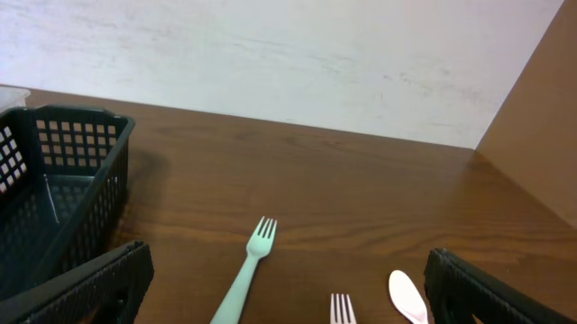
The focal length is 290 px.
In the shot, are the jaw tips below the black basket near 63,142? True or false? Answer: True
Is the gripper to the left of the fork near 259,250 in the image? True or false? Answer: False
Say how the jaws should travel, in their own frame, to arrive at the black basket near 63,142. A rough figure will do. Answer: 26 centimetres left, 5 centimetres down, 24 centimetres forward
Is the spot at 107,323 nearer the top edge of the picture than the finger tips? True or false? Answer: False
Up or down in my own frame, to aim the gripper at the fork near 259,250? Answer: Down
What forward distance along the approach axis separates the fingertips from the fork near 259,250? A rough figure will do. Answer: 17 centimetres
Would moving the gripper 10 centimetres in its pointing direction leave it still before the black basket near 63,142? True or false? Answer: True
